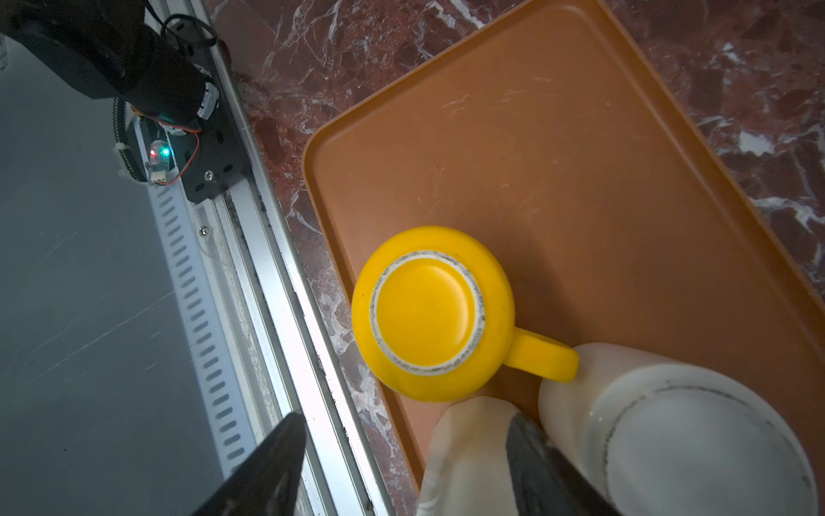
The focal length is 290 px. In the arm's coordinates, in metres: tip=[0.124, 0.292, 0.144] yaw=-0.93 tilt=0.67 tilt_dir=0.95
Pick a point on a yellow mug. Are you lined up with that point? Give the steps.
Yellow mug: at (428, 308)
Spot straight below the gripper: (418, 394)
Offset right in the image ≈ 0.006 m
Offset up in the image ≈ 0.036 m
Image right, in the arm's axes = (cos(yaw), sin(yaw)) = (cos(-0.93), sin(-0.93)) = (0.598, -0.802)
Image up, in the arm's axes = (-sin(yaw), cos(yaw)) = (0.802, 0.598)
Move = offset right × image right + offset up × image up = 0.006 × (0.598, -0.802) + 0.036 × (0.802, 0.598) = (0.032, 0.017) m
New position = tip + move = (0.124, 0.292) + (0.032, 0.017) = (0.156, 0.309) m
Distance to move = √(0.032² + 0.017²) = 0.036 m
Lined up (within 0.02 m)? 0.036 ≥ 0.02, so no
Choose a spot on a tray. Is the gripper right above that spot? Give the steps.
Tray: at (581, 156)
Spot straight below the gripper: (418, 394)
Offset right in the image ≈ 0.111 m
Offset up in the image ≈ 0.142 m
Image right, in the arm's axes = (cos(yaw), sin(yaw)) = (cos(-0.93), sin(-0.93)) = (0.598, -0.802)
Image up, in the arm's axes = (-sin(yaw), cos(yaw)) = (0.802, 0.598)
Move = offset right × image right + offset up × image up = 0.111 × (0.598, -0.802) + 0.142 × (0.802, 0.598) = (0.180, -0.004) m
New position = tip + move = (0.124, 0.292) + (0.180, -0.004) = (0.304, 0.288) m
Distance to move = √(0.180² + (-0.004)²) = 0.180 m
Lined up (within 0.02 m)? 0.180 ≥ 0.02, so no
